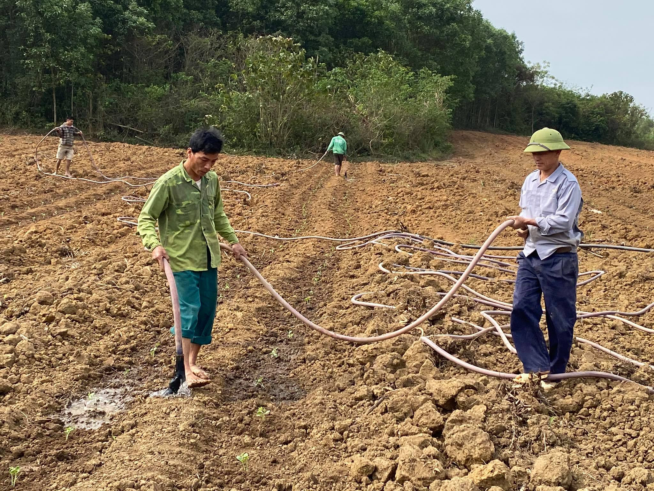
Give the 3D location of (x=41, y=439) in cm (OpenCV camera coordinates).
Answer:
(-173, 118, 321)

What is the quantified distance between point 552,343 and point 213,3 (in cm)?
2840

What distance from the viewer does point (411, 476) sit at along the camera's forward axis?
2.75m

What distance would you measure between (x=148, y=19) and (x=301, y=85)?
29.8 feet

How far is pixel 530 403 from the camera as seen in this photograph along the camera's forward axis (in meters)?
3.39

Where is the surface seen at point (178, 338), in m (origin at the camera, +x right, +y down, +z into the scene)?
(-0.96, 0.60, 3.43)

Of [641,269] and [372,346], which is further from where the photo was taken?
[641,269]

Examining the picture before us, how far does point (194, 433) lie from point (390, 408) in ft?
4.10

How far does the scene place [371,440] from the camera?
10.5 feet

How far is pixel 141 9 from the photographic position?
881 inches

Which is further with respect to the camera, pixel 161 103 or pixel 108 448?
pixel 161 103

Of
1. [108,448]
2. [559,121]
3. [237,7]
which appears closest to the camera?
[108,448]

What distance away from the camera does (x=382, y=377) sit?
3961mm

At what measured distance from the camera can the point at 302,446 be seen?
3264 millimetres

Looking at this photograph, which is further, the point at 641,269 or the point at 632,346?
the point at 641,269

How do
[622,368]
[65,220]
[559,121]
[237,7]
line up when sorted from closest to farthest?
[622,368] < [65,220] < [237,7] < [559,121]

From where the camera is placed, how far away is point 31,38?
19.6 m

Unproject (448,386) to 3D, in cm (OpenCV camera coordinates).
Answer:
(80, 93, 348)

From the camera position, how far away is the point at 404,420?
3336 millimetres

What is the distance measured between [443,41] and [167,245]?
37.1 m

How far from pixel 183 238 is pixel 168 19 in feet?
81.5

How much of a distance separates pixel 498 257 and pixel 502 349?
8.70 ft

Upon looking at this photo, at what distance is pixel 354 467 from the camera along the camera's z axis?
9.54ft
